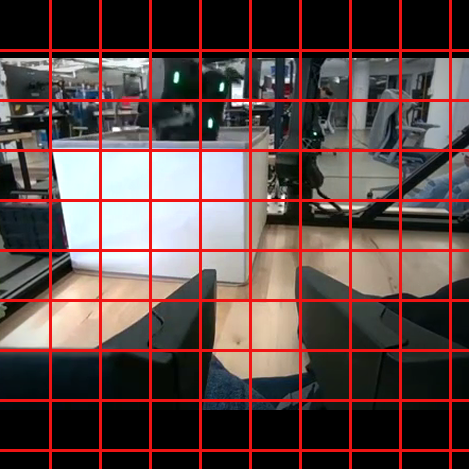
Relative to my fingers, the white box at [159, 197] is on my left.
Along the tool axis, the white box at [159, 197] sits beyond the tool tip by 37 centimeters.
